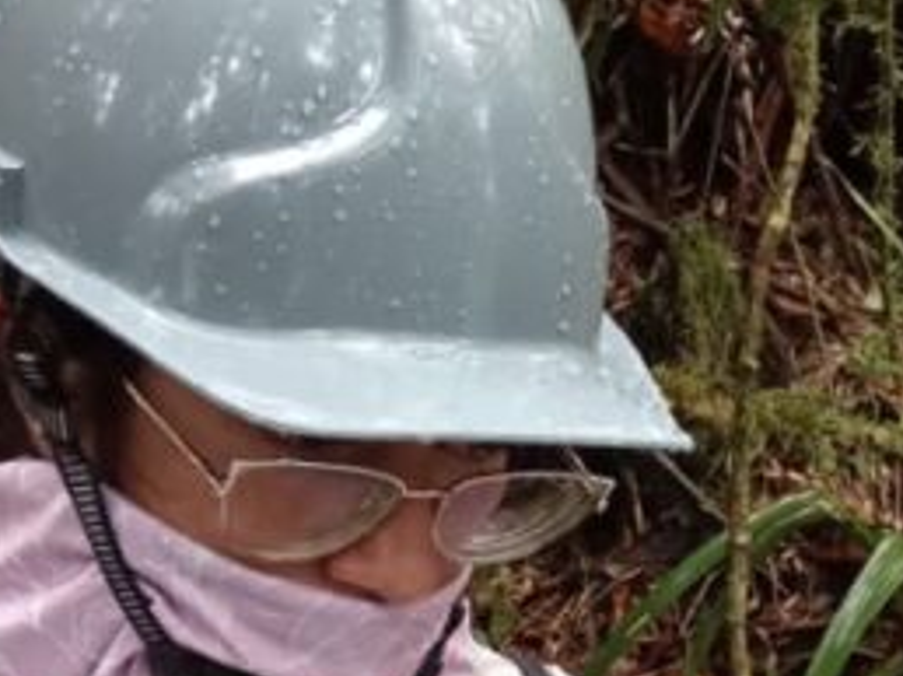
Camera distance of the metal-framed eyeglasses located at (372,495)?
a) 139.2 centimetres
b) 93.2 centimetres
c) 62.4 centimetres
b
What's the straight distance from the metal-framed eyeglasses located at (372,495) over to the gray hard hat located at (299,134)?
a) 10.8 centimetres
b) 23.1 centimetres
a
